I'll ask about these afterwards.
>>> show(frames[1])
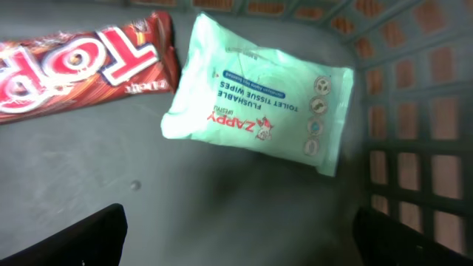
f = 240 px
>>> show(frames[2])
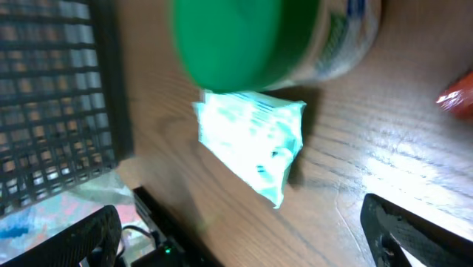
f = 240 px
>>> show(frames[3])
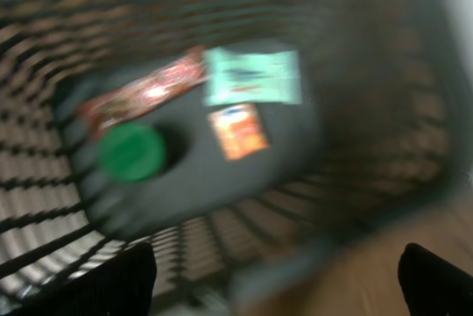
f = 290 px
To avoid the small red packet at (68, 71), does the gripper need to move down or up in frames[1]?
down
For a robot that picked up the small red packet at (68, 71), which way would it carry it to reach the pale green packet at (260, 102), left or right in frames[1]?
right
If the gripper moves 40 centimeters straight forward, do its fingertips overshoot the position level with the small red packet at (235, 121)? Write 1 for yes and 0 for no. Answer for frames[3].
1
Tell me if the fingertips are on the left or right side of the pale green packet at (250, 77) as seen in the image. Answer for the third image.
right
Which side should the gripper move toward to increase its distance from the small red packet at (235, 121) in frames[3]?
right
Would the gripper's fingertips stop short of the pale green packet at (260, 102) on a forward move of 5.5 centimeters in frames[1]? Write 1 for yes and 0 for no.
1
